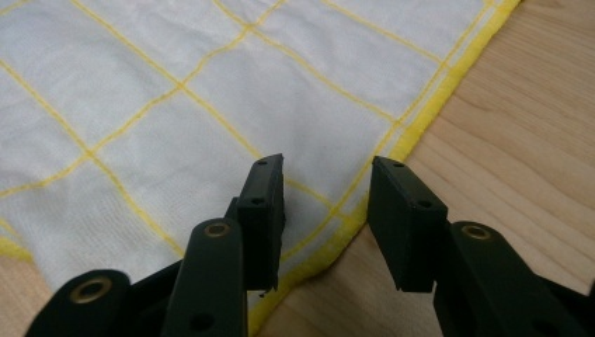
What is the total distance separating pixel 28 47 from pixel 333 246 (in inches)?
6.70

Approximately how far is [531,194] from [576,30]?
10.8 centimetres

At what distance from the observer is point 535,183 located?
119 mm

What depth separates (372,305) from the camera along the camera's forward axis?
9.8 cm

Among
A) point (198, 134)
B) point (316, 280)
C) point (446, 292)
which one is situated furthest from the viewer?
point (198, 134)

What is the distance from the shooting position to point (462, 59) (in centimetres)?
14.8

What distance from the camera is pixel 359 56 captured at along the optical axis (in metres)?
0.147

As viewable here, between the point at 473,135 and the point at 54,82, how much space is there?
0.186 m

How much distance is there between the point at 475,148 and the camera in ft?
0.413

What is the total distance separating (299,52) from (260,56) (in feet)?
0.062

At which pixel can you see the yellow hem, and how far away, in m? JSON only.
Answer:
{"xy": [421, 111], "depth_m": 0.134}

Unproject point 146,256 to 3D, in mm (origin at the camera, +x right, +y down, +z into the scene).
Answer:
(-51, 30, 102)

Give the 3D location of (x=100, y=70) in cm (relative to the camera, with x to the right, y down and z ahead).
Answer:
(-9.1, -4.5, 14.0)

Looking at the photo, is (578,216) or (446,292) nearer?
(446,292)

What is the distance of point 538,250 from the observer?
0.107m

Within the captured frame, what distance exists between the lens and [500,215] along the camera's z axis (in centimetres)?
11.3

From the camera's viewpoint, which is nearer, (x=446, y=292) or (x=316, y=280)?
(x=446, y=292)

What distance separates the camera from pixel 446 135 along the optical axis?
12.8cm
